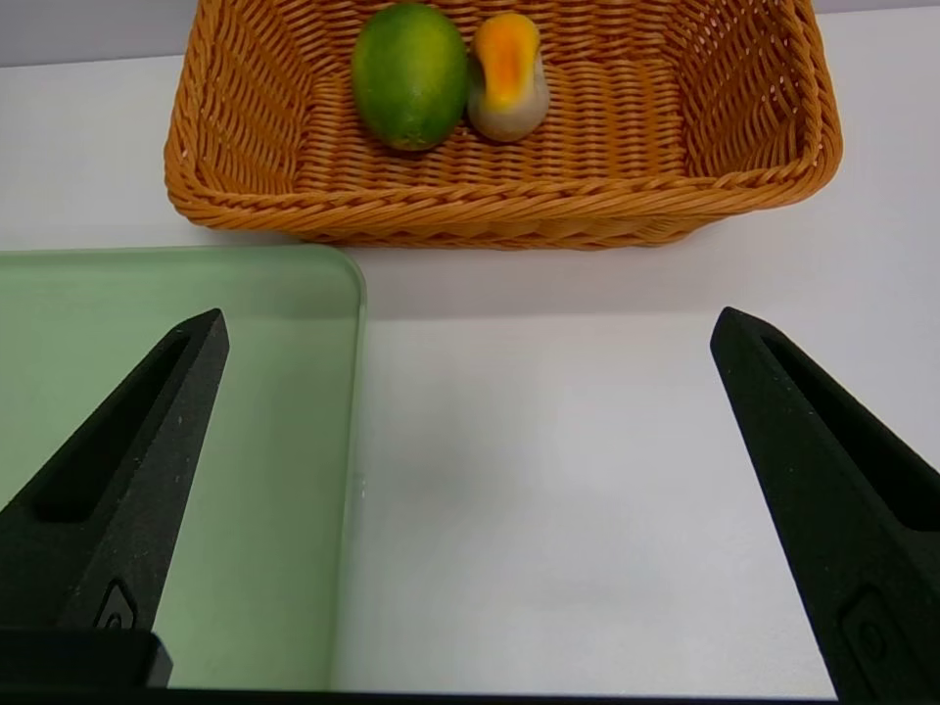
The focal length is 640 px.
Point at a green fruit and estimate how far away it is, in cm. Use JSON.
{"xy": [409, 60], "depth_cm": 32.9}
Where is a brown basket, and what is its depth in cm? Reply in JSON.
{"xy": [687, 138], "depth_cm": 36.2}
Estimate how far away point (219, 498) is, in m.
0.32
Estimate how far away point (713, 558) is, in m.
0.29
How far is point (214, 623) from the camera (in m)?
0.29
